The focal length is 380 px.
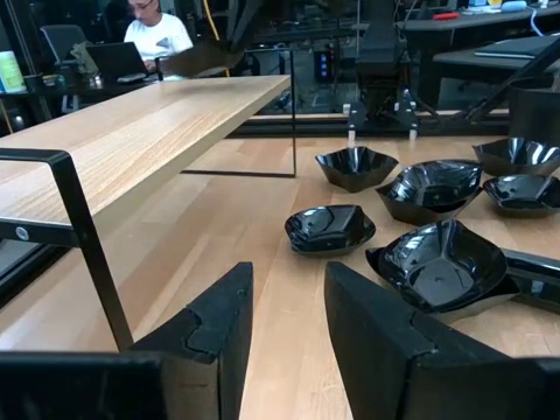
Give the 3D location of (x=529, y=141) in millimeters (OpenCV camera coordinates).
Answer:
(325, -89, 513)

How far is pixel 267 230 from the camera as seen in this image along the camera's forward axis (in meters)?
0.43

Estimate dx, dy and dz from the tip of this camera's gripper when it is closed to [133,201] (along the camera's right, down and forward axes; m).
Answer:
(-0.083, -0.025, 0.091)

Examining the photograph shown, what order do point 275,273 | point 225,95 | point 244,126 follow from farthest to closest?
point 244,126
point 225,95
point 275,273

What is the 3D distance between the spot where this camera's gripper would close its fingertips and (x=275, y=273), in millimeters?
253

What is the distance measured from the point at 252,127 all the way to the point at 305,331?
0.58 meters

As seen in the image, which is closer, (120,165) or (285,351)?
(120,165)

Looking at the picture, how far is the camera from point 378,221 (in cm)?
43.7

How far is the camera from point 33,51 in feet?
7.48

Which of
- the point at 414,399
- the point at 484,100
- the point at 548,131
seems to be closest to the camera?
the point at 414,399

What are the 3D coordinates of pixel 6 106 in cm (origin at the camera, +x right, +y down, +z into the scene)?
(-198.2, -74.9, 260.0)

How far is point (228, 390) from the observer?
0.06 m

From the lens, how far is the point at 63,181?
154mm

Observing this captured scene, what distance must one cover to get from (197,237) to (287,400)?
234mm

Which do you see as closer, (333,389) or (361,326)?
(361,326)

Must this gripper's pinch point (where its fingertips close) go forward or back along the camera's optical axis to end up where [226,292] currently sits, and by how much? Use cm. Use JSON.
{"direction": "back", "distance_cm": 2.7}

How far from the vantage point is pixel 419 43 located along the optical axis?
1174 millimetres

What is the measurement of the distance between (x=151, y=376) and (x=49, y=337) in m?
0.33

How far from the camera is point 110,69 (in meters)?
1.97

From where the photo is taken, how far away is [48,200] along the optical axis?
190mm

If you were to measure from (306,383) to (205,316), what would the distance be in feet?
0.67

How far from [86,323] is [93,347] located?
31 mm

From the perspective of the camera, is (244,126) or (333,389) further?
(244,126)

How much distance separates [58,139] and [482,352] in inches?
13.14

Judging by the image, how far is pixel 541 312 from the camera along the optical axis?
0.977 feet

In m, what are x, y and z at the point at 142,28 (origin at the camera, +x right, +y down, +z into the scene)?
(-0.745, -0.983, 2.002)

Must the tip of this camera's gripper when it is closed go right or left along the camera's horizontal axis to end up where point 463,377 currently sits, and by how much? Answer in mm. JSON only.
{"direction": "right", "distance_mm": 20}
